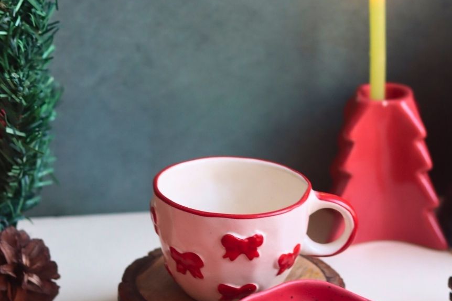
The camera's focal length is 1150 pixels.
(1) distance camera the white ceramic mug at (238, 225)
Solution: 62.4 centimeters
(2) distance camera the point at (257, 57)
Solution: 83.2 centimeters
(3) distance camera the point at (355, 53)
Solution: 84.5 centimeters
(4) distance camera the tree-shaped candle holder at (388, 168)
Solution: 80.3 centimeters
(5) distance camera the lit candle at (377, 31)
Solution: 77.4 centimeters
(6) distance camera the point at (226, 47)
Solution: 82.5 centimeters
